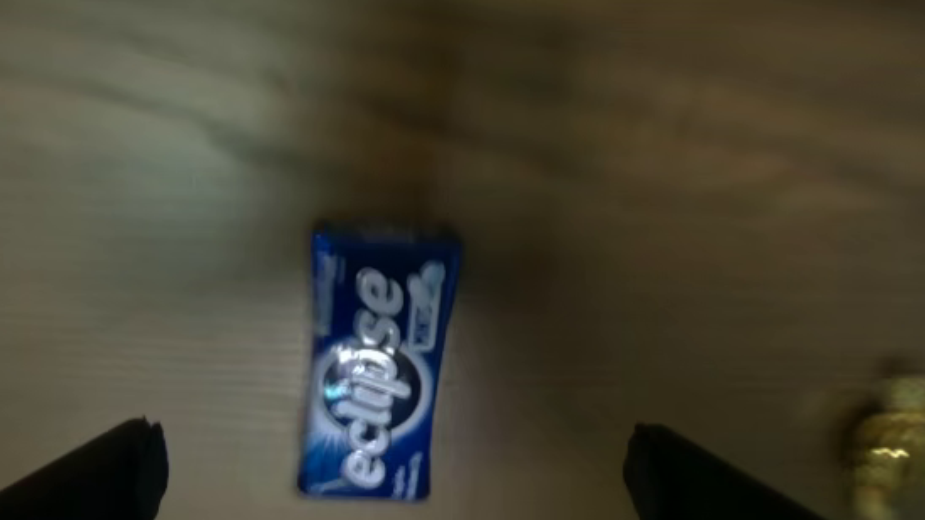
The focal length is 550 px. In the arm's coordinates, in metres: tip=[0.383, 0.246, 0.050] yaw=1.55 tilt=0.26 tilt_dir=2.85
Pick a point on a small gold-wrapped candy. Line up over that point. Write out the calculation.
Small gold-wrapped candy: at (895, 427)
Where the gripper would land: (394, 338)
Offset right in the image ≈ 0.163 m
Offset up in the image ≈ -0.039 m
Image right, in the arm's axes = (cos(yaw), sin(yaw)) = (cos(1.55), sin(1.55)) = (0.021, 1.000)
Image up, in the arm's axes = (-sin(yaw), cos(yaw)) = (-1.000, 0.021)
Move = offset right × image right + offset up × image up = 0.163 × (0.021, 1.000) + (-0.039) × (-1.000, 0.021) = (0.042, 0.162) m
New position = tip + move = (0.383, 0.246) + (0.042, 0.162) = (0.425, 0.408) m
Distance to move = √(0.042² + 0.162²) = 0.167 m
Lined up already (within 0.02 m)? 0.167 ≥ 0.02, so no
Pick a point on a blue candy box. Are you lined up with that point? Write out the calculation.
Blue candy box: at (377, 360)
Where the gripper would land: (394, 338)
Offset right in the image ≈ -0.004 m
Offset up in the image ≈ -0.005 m
Image right, in the arm's axes = (cos(yaw), sin(yaw)) = (cos(1.55), sin(1.55)) = (0.021, 1.000)
Image up, in the arm's axes = (-sin(yaw), cos(yaw)) = (-1.000, 0.021)
Move = offset right × image right + offset up × image up = -0.004 × (0.021, 1.000) + (-0.005) × (-1.000, 0.021) = (0.005, -0.004) m
New position = tip + move = (0.383, 0.246) + (0.005, -0.004) = (0.388, 0.242) m
Distance to move = √(0.005² + (-0.004)²) = 0.006 m
Lined up (within 0.02 m)? 0.006 < 0.02, so yes
